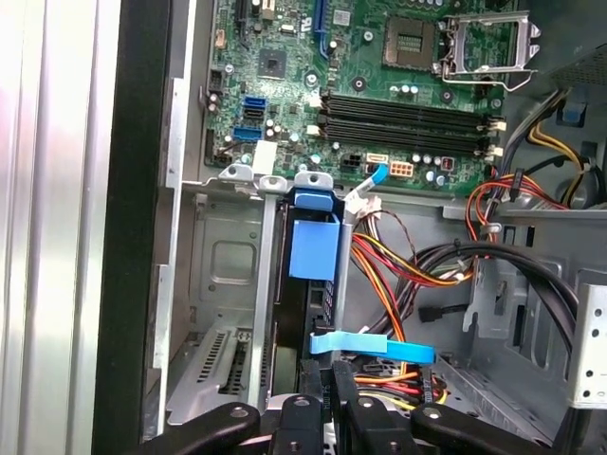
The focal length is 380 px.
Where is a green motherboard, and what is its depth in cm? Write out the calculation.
Position in the image: (329, 62)
Endpoints: (211, 75), (503, 99)
Size in pixels = sqrt((503 - 211)**2 + (99 - 75)**2) = 293 px
Physical size ~ 24.2 cm
Depth = focal length * physical size / size in pixels = 380 * 24.2 / 293 = 31.4 cm
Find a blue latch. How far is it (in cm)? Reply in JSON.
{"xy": [372, 345], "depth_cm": 16.5}
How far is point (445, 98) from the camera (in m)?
0.310
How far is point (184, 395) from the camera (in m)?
0.196
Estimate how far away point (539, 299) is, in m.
0.318
